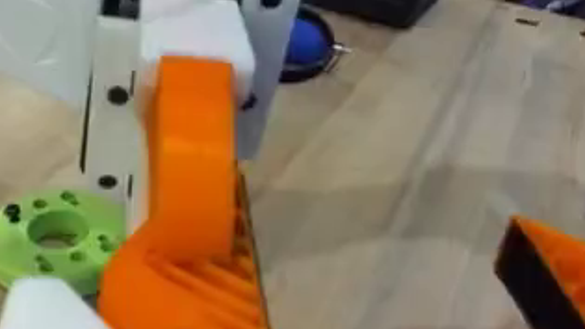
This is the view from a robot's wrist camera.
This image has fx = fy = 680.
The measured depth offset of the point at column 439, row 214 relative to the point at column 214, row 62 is 32.6cm.
